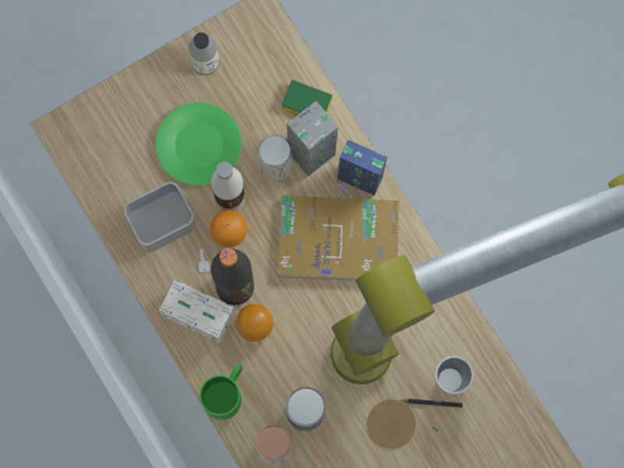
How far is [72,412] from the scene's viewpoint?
3.611 m

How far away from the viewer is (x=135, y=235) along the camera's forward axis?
2984mm

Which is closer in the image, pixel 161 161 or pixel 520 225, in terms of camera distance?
pixel 520 225

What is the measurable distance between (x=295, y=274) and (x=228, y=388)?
25.6 cm

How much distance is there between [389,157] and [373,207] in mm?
795

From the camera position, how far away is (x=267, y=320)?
289.1 cm

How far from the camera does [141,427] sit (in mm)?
2634

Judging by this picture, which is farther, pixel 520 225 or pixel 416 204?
pixel 416 204

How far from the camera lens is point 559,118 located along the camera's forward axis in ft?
12.392

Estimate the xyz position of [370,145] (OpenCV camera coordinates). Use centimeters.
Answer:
(11.8, -17.8, 302.8)

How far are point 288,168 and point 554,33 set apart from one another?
1159 mm

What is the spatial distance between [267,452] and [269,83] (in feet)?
2.493

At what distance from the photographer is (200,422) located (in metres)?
3.609

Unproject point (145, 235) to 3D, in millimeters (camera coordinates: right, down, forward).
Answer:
(-330, 4, 2981)

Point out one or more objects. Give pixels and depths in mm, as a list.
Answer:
- pencil [433,402]: 2911 mm
- can [274,444]: 2779 mm

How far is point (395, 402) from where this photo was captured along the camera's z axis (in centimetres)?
291.6

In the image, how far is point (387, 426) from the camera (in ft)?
9.534

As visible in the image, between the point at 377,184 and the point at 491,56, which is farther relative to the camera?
the point at 491,56
